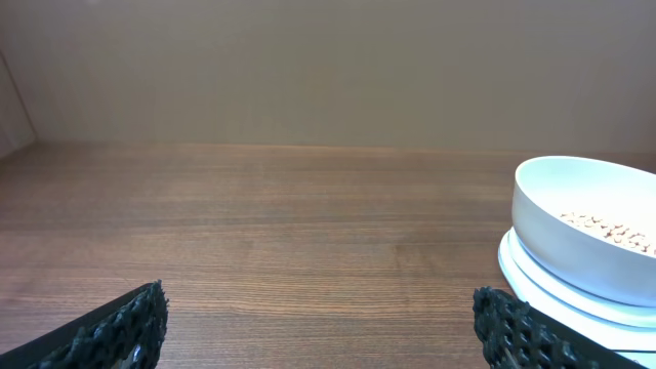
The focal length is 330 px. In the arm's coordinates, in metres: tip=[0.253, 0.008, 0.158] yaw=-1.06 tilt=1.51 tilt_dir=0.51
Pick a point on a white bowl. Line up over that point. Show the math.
White bowl: at (564, 183)
Spot straight below the gripper: below the picture
Offset right in the picture: about 0.257 m
Offset up in the picture: about 0.248 m
Picture right, in the arm's axes = (cos(yaw), sin(yaw)) = (cos(-1.06), sin(-1.06)) = (0.489, -0.872)
Picture up, in the arm's axes = (-sin(yaw), cos(yaw)) = (0.872, 0.489)
Move = offset right * picture right + offset up * picture up = 0.257 * (0.489, -0.872) + 0.248 * (0.872, 0.489) = (0.342, -0.103) m
New position = tip + move = (0.253, 0.008) + (0.342, -0.103) = (0.595, -0.095) m
Distance to move = sqrt(0.342^2 + (-0.103)^2) = 0.357 m
Already lined up (within 0.02 m)? 0.357 >= 0.02, so no
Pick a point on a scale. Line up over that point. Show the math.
Scale: at (618, 324)
Spot straight below the gripper: below the picture
Offset right in the picture: about 0.234 m
Offset up in the picture: about 0.109 m
Picture right, in the arm's axes = (cos(yaw), sin(yaw)) = (cos(-1.06), sin(-1.06)) = (0.489, -0.872)
Picture up, in the arm's axes = (-sin(yaw), cos(yaw)) = (0.872, 0.489)
Move = offset right * picture right + offset up * picture up = 0.234 * (0.489, -0.872) + 0.109 * (0.872, 0.489) = (0.209, -0.151) m
New position = tip + move = (0.253, 0.008) + (0.209, -0.151) = (0.462, -0.143) m
Distance to move = sqrt(0.209^2 + (-0.151)^2) = 0.258 m
Already lined up (within 0.02 m)? 0.258 >= 0.02, so no
